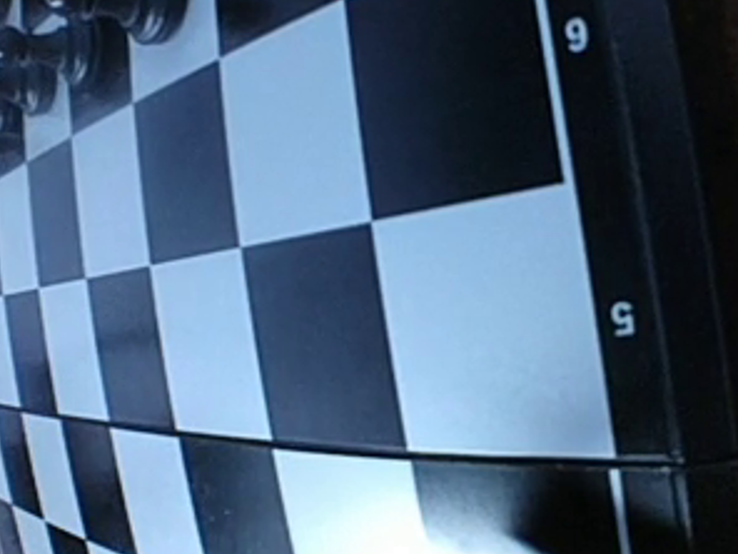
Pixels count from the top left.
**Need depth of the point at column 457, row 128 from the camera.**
10.2cm

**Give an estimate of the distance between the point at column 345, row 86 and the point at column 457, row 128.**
2.1cm

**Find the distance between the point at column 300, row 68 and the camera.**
12.2cm

